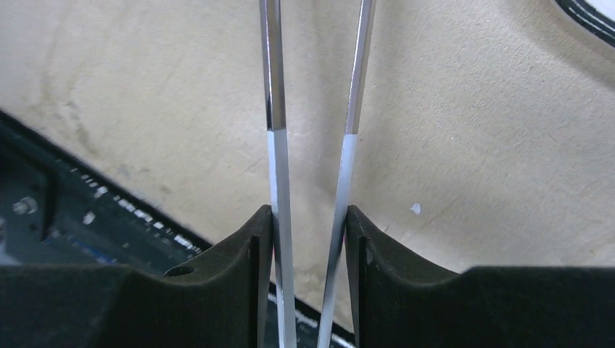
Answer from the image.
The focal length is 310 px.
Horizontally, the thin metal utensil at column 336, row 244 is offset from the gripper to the right.
